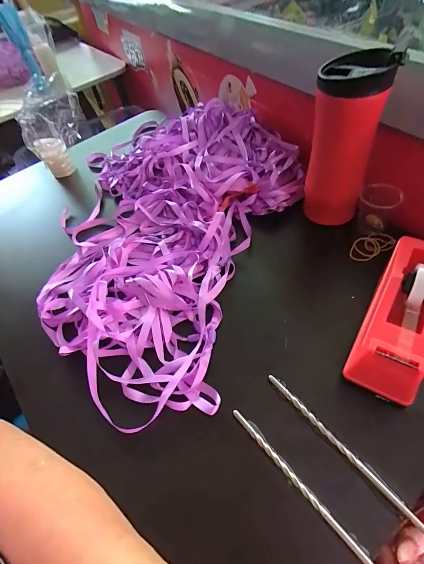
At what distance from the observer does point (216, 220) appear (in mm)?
419

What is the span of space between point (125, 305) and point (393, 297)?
0.290m

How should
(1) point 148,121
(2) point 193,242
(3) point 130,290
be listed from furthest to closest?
(1) point 148,121 → (2) point 193,242 → (3) point 130,290

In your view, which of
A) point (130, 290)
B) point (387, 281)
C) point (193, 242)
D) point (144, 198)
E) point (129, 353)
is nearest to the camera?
point (387, 281)

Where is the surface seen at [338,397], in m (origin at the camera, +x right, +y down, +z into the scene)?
(0.127, 0.117, 0.314)

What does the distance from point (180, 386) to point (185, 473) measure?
0.415ft

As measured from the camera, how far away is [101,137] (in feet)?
2.481

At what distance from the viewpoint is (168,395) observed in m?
0.312

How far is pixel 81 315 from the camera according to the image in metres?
0.396

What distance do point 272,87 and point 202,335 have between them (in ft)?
1.690

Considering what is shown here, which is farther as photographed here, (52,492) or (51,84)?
(51,84)

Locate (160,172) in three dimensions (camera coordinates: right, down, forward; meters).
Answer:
(-0.088, -0.186, 0.531)

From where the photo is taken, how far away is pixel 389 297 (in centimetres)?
29.6

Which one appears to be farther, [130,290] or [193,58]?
[193,58]

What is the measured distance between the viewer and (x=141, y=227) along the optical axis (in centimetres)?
48.6

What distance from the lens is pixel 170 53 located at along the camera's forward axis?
0.802 metres

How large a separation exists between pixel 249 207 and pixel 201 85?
55.2 cm

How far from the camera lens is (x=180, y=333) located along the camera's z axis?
14.50 inches

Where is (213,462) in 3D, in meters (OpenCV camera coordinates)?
(0.002, 0.213, 0.370)

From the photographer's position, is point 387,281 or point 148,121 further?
point 148,121

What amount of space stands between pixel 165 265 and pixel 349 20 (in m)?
1.124

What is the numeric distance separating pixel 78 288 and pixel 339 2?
4.513ft

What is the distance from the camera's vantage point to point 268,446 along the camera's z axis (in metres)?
0.280
